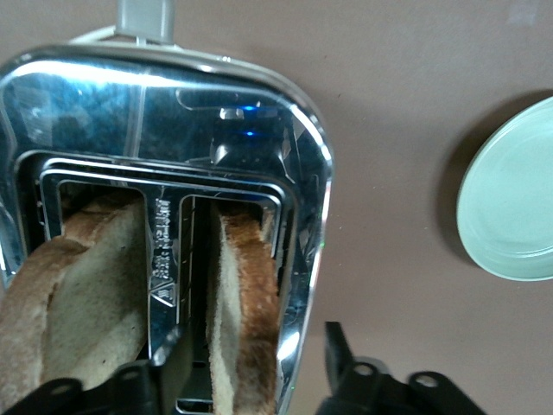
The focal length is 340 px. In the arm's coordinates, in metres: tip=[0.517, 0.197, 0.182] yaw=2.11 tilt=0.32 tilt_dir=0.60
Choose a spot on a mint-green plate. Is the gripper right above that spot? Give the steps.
Mint-green plate: at (510, 203)
Spot straight below the gripper: (264, 196)
Gap right in the image ≈ 0.256 m
Gap up in the image ≈ -0.013 m
Image right, in the arm's axes = (cos(yaw), sin(yaw)) = (cos(2.11), sin(2.11)) = (-0.513, 0.858)
Image up, in the arm's axes = (-sin(yaw), cos(yaw)) = (-0.858, -0.513)
Move = gap right * image right + gap up * image up = 0.256 * (-0.513, 0.858) + (-0.013) * (-0.858, -0.513) = (-0.120, 0.226) m
Goal = tip + move = (0.517, 0.197) + (-0.120, 0.226) = (0.397, 0.423) m
Distance to move = sqrt((-0.120)^2 + 0.226^2) = 0.256 m
Lined up (within 0.02 m)? 0.256 >= 0.02, so no
